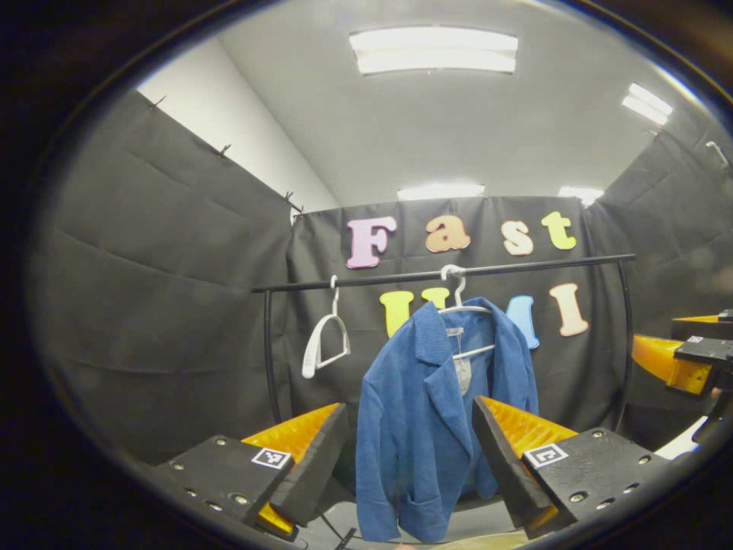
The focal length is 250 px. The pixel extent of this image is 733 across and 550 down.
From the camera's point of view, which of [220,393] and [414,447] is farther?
[220,393]

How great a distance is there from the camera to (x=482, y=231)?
1.26 m

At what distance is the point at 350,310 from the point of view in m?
1.20

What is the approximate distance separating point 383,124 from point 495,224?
5.817 ft

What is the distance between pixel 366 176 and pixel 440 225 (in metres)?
1.98

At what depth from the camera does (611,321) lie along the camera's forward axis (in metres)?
0.71

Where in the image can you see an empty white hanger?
(323,347)

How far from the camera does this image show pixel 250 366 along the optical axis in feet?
3.15

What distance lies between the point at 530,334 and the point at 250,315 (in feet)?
4.39

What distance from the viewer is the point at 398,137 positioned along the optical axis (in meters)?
2.27

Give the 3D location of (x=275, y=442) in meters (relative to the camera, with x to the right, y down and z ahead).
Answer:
(-0.051, 0.094, 0.089)

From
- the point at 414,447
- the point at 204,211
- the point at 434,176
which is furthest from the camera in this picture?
the point at 434,176

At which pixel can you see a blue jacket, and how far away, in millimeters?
(424, 412), 326 millimeters

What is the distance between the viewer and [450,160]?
2.46 m

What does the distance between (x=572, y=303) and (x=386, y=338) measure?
0.96 m

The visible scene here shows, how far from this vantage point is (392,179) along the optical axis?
291.1cm

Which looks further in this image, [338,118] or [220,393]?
[338,118]

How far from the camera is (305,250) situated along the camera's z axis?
4.726 ft

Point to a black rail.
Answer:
[531,266]

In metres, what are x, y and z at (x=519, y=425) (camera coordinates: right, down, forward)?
(0.076, 0.092, 0.086)
